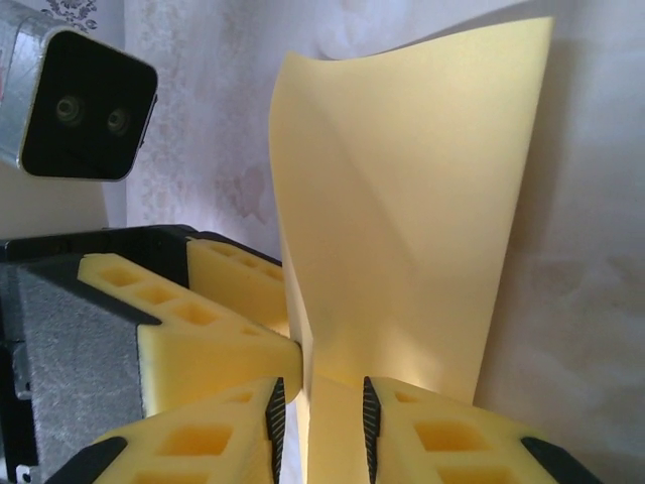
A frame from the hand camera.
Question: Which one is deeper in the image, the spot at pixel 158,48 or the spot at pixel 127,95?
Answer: the spot at pixel 158,48

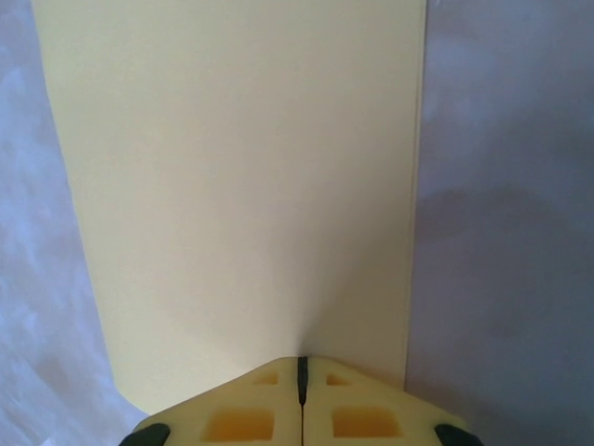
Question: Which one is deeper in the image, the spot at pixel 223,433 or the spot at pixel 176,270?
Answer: the spot at pixel 176,270

